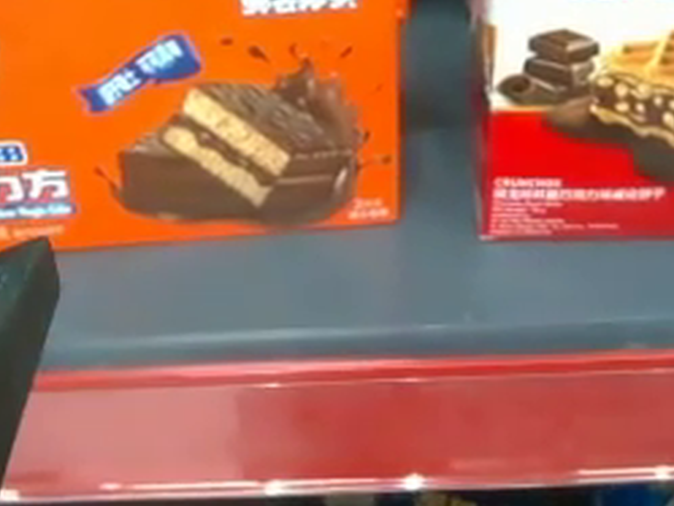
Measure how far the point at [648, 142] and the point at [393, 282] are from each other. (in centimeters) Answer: ~9.1 centimeters
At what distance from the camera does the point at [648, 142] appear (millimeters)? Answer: ~285 millimeters
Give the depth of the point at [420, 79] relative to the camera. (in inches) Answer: ~16.3 inches
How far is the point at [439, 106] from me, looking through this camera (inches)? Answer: ~15.3 inches
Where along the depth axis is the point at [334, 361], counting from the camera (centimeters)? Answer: ~26.8 centimeters
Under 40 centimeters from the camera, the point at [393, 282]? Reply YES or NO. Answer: YES
